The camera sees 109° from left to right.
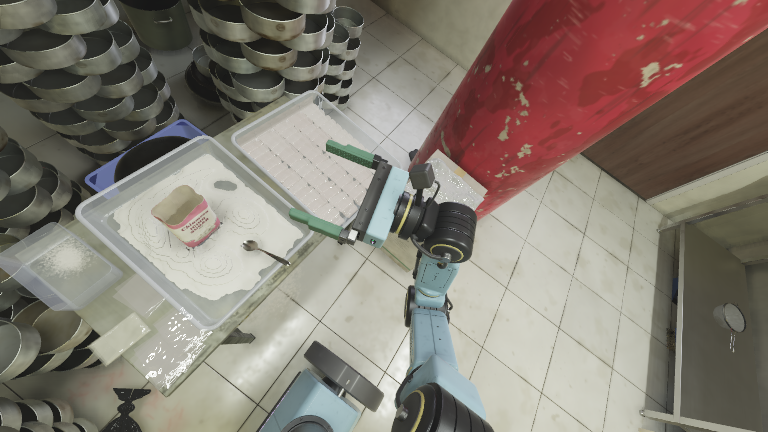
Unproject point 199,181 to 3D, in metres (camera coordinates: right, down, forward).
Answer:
(-0.503, -0.094, 0.748)

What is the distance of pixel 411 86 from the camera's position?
86.98 inches

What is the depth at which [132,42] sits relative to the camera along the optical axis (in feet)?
3.427

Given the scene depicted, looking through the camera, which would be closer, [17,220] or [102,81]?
[17,220]

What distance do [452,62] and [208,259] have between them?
258.0 cm

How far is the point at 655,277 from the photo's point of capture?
209.3 cm

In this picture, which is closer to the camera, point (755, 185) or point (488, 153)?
point (488, 153)

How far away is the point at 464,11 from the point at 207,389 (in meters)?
2.908

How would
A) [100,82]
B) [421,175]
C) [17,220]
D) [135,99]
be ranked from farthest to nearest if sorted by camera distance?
[135,99] → [100,82] → [17,220] → [421,175]

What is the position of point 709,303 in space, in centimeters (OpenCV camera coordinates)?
(219.0, 58.9, 184.8)

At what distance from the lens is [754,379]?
1.686 meters

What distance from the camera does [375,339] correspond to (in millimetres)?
1377

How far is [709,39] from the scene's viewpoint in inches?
26.33

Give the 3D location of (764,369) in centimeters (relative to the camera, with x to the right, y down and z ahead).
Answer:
(238.0, 96.0, 171.8)

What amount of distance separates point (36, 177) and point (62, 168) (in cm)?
68.4

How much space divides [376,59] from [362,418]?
2.392 metres

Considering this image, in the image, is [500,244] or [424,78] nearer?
[500,244]

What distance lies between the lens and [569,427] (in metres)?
1.464

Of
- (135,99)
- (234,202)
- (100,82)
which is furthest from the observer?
(135,99)

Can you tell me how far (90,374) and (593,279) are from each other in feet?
8.967

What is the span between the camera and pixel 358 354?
1329mm

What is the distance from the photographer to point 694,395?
152.0 cm

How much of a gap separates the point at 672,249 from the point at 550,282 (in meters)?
1.389
